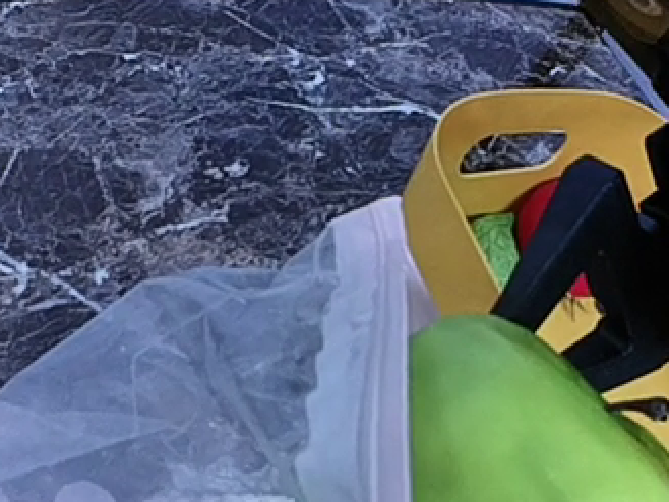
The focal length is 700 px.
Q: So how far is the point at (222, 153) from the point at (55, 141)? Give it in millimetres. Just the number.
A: 99
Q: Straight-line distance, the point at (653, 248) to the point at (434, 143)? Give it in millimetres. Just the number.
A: 138
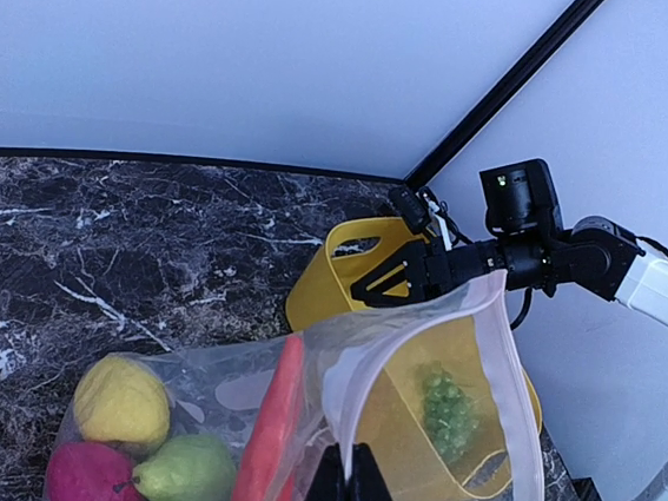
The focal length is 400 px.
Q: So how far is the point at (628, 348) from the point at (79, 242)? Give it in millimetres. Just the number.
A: 812
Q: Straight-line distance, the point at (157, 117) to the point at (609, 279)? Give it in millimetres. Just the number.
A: 535
